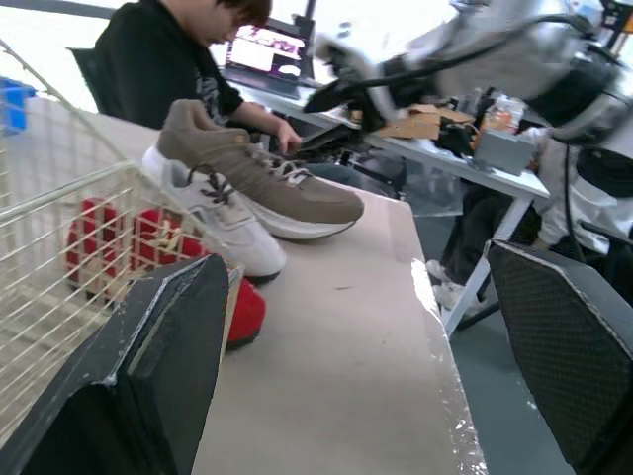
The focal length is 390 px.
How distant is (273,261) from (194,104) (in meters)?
0.214

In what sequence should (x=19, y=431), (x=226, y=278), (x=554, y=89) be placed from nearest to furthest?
1. (x=19, y=431)
2. (x=226, y=278)
3. (x=554, y=89)

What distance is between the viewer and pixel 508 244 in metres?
0.095

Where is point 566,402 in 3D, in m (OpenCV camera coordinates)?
(0.044, 0.031, 0.070)

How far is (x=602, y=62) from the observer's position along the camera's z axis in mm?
307

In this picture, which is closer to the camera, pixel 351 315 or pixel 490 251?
pixel 490 251

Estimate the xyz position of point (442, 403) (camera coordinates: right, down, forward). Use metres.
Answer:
(0.097, 0.134, 0.307)

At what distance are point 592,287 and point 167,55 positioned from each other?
102.9 cm

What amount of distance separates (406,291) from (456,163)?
1.058 m

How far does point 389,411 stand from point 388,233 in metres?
0.299

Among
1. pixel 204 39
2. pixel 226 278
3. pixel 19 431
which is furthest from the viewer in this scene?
pixel 204 39

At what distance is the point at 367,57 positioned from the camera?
0.341 m

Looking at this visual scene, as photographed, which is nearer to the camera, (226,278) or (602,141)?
(226,278)

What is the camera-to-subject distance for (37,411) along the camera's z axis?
2.13 inches

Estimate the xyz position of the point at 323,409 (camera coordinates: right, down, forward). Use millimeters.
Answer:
(4, 124, 275)

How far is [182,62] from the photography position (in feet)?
3.122

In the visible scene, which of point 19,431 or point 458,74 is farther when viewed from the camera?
point 458,74

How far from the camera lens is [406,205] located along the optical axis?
66.8 cm

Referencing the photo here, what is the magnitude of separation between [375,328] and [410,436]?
0.359ft

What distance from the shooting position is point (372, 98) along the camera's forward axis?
1.161 ft

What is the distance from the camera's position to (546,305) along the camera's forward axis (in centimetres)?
7.6

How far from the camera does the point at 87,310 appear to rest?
0.938 ft

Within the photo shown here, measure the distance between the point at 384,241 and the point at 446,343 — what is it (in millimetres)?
182
